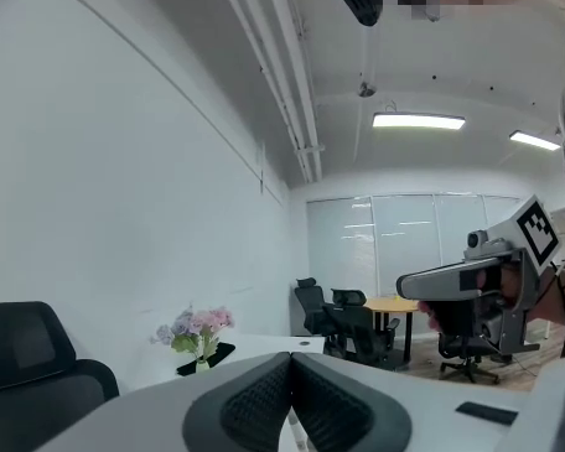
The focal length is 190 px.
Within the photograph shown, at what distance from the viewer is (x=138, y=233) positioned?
60.3 centimetres

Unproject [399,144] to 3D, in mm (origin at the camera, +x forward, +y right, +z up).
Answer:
(3028, 2074, 1562)

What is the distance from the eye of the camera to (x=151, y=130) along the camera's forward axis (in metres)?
0.698

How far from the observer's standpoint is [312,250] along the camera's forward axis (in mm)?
2992

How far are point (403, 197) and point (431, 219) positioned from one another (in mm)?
605

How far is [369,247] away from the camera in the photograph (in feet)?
9.103

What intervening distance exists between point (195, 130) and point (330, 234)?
8.040ft

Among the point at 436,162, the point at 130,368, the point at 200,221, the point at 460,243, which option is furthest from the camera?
the point at 436,162

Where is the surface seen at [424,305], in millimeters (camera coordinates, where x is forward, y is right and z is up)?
(161, 156, -81)

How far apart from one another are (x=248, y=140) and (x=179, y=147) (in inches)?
39.78

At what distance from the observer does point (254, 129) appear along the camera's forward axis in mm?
1941

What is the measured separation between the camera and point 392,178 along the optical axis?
2933 mm

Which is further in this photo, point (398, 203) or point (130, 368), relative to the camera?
point (398, 203)

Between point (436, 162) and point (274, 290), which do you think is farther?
point (436, 162)

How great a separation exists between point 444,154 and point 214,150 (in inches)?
151.16

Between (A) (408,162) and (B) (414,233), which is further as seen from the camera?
(A) (408,162)

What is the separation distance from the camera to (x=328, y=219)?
304.3 cm

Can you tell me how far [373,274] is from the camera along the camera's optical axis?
2660mm

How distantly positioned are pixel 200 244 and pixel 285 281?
171.0 cm

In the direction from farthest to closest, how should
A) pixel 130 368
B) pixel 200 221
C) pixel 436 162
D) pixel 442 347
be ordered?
pixel 436 162 > pixel 442 347 > pixel 200 221 > pixel 130 368

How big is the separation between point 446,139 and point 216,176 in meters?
4.123

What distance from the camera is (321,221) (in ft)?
10.071

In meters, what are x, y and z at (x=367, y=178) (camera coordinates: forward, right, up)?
(3.036, 1.419, 0.836)
